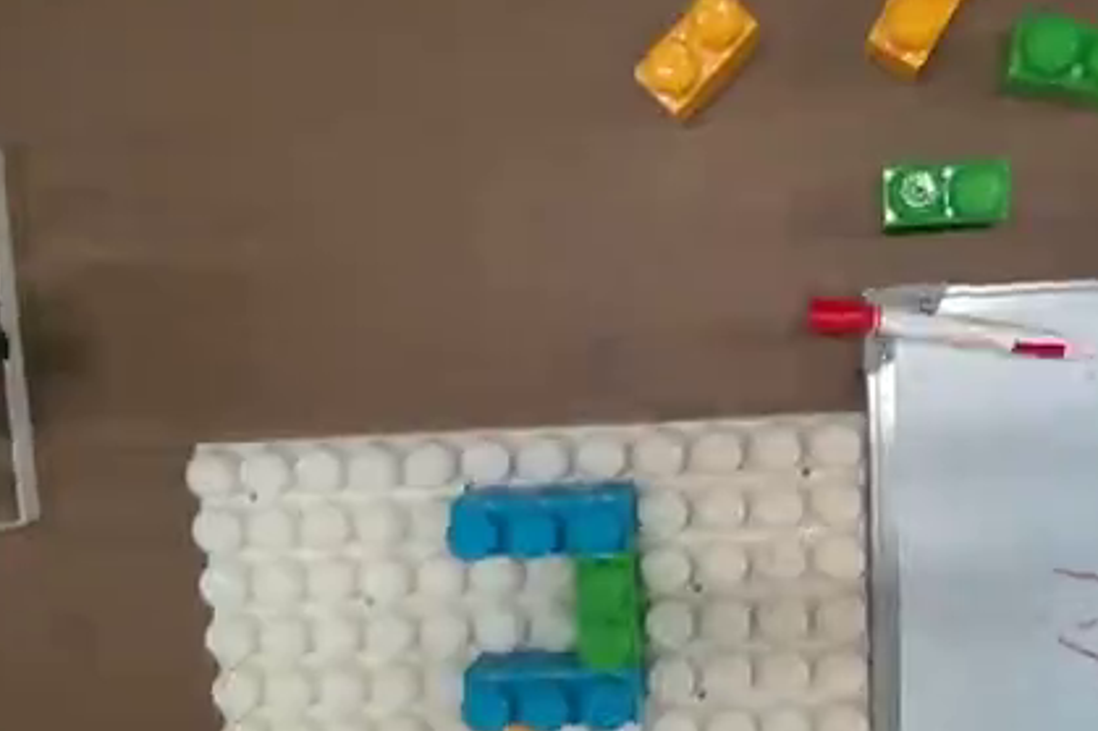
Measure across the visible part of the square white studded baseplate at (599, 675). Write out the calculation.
Actual span ≈ 37.2 cm
Edges: (215, 693), (867, 663)
Apparent span = √((867 - 215)² + (693 - 663)²) = 653 px
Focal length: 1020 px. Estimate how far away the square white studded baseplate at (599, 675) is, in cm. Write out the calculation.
Distance = focal length · actual span / apparent span = 1020 · 37.2 / 653 = 58.1 cm
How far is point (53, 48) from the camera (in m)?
0.577
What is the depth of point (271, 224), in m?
0.582
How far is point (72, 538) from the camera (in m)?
0.613
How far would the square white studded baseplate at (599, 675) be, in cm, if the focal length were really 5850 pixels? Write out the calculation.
Distance = focal length · actual span / apparent span = 5850 · 37.2 / 653 = 333.3 cm
